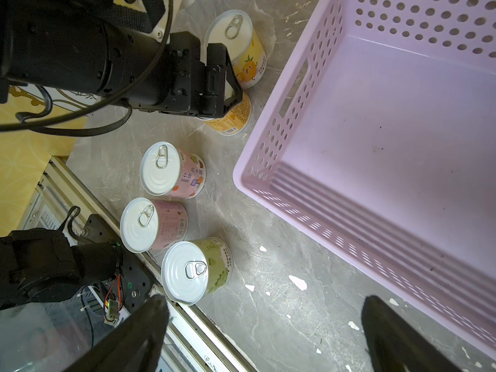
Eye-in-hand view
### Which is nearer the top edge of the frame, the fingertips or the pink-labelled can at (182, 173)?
the pink-labelled can at (182, 173)

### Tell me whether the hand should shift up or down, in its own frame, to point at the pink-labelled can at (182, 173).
down

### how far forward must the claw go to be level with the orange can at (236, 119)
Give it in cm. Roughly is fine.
26 cm

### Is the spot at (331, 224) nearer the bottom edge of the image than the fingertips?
no

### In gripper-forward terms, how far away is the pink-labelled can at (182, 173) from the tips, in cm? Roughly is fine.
21 cm

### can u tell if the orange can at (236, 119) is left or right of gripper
left

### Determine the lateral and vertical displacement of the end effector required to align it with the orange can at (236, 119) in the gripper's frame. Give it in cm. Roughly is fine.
left 4 cm, up 3 cm

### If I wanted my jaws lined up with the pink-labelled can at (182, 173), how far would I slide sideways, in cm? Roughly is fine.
left 11 cm

